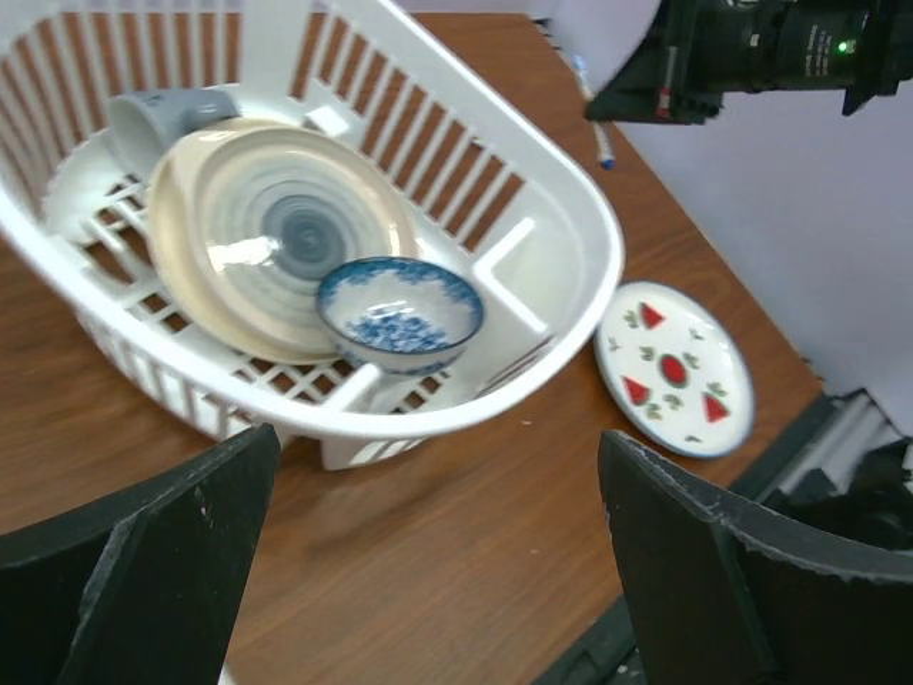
Distance of the grey cup from the gripper fingertips (cm)? Roughly is fine. Number only.
Answer:
38
Distance of the beige plate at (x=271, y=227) from the gripper fingertips (cm)? Roughly is fine. Number only.
Answer:
33
Distance of the blue-patterned bowl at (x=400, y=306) from the gripper fingertips (cm)? Roughly is fine. Number only.
Answer:
31
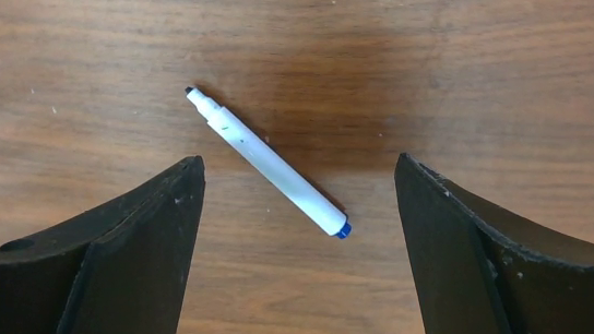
Distance of the sharp white-barrelled uncapped pen from the gripper fingertips (cm)? Roughly is fine. Number only.
Answer:
2
